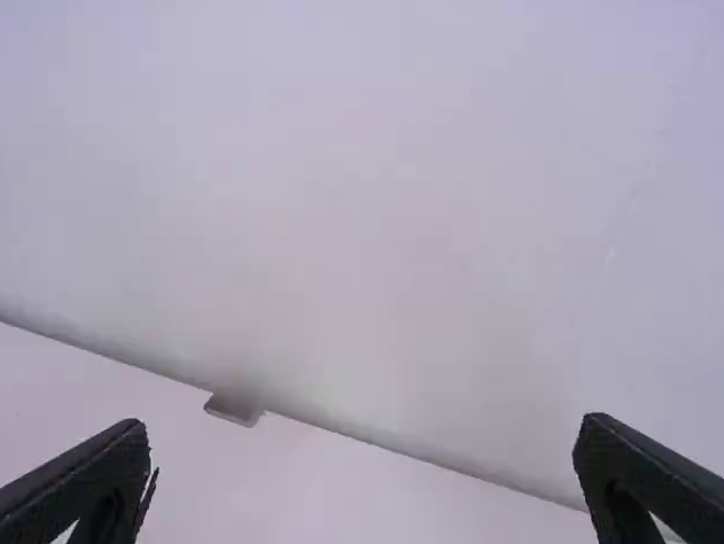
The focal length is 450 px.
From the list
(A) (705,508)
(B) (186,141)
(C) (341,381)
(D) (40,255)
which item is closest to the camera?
(A) (705,508)

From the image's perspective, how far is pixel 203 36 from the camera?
0.402 metres

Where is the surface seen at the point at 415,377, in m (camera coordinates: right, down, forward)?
(0.059, 0.114, 0.489)

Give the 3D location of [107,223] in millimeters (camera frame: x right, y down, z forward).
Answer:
(-291, -56, 512)

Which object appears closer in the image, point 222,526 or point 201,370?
point 222,526

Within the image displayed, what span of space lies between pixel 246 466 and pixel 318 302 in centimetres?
18.7

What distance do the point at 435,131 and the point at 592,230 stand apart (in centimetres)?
15.9

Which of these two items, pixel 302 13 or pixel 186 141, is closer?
pixel 302 13

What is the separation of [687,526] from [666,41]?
371mm

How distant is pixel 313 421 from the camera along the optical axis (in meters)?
0.554

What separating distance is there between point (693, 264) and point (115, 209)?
57.3cm

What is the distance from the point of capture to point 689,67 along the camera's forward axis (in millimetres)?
325

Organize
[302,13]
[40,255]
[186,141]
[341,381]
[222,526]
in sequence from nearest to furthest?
[302,13] < [222,526] < [186,141] < [341,381] < [40,255]

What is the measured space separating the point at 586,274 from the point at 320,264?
9.89 inches

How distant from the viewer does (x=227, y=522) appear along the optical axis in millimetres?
411

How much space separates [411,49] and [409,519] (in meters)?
0.435

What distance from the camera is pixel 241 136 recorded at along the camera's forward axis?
16.89 inches

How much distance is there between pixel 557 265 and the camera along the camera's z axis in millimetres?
403

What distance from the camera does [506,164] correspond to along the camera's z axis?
38.0 cm

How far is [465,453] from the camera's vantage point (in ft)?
1.687

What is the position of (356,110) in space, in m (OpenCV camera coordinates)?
(-0.005, -0.140, 0.393)

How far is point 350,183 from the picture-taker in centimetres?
42.0

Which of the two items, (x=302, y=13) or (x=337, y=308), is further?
(x=337, y=308)
